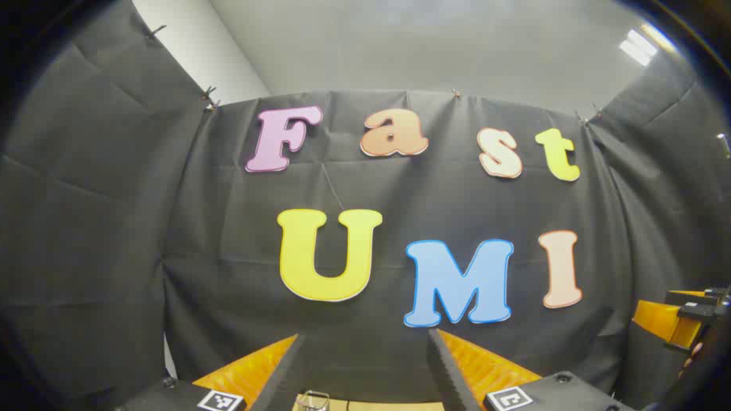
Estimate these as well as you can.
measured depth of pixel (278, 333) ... 71 cm
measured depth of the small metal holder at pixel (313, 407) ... 49 cm
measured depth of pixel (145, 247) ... 67 cm
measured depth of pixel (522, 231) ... 79 cm
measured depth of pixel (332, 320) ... 72 cm
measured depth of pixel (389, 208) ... 85 cm
